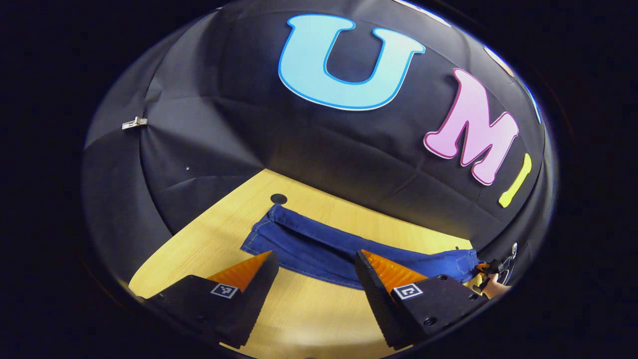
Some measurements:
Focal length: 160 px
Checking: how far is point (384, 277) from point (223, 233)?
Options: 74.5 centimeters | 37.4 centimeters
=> 37.4 centimeters
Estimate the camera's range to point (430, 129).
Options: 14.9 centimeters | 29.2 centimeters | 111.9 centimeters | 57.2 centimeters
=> 29.2 centimeters
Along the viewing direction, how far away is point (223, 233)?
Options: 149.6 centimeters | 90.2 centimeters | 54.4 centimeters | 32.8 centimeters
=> 32.8 centimeters
